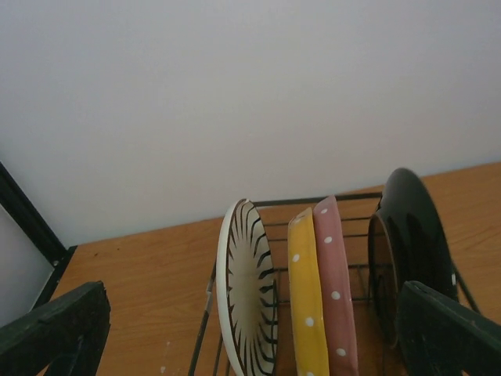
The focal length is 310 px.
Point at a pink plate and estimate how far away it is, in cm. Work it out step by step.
Position in the image: (331, 254)
Opposite edges: (321, 288), (349, 285)
Size in pixels = √((349 − 321)² + (288 − 285)²) = 28 px
Physical size ≈ 2.2 cm
Depth = focal length × physical size ÷ size in pixels = 310 × 2.2 ÷ 28 = 24.4 cm
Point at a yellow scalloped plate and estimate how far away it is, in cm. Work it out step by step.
Position in the image: (308, 330)
Opposite edges: (290, 294), (320, 291)
Size in pixels = √((320 − 290)² + (294 − 291)²) = 30 px
Physical size ≈ 2.4 cm
Depth = focal length × physical size ÷ size in pixels = 310 × 2.4 ÷ 30 = 24.8 cm
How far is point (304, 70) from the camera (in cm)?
48.8
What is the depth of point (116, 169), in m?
0.558
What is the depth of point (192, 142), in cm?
54.0
